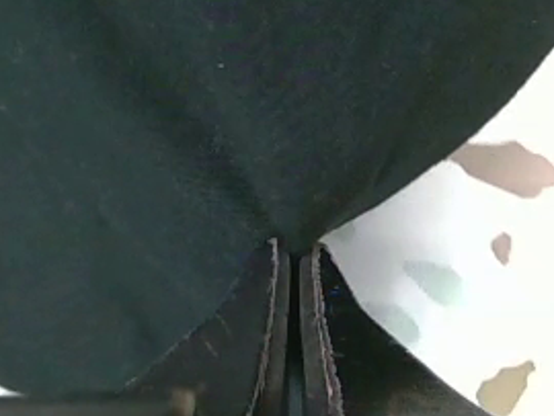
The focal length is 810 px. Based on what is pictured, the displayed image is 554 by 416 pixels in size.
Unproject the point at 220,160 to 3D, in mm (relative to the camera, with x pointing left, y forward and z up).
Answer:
(13, 194, 11)

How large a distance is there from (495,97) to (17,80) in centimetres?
11.8

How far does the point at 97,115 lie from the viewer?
20.2cm

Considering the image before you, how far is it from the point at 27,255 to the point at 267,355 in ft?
0.473

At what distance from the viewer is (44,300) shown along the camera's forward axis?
226 mm

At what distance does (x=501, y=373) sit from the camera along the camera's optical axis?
0.202 metres

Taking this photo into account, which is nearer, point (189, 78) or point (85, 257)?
point (189, 78)

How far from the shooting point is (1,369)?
0.238 meters

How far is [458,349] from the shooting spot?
0.202 metres

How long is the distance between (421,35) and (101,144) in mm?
84

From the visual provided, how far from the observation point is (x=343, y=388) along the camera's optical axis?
85mm

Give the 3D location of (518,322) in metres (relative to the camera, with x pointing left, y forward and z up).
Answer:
(-0.059, 0.195, -0.028)

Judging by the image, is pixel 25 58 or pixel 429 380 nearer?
pixel 429 380

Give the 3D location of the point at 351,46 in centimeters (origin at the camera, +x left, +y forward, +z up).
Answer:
(-1.7, 17.9, 3.6)

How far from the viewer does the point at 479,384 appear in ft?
0.670

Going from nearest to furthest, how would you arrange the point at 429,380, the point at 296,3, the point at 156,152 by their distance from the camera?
the point at 429,380, the point at 296,3, the point at 156,152

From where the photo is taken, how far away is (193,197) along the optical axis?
20.0 cm

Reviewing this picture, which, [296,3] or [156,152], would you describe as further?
[156,152]

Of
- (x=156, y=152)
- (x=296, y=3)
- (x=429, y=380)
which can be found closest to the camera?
(x=429, y=380)

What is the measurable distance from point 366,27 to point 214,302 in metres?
0.081

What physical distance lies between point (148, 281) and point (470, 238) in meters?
0.084

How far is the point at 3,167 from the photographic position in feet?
0.711
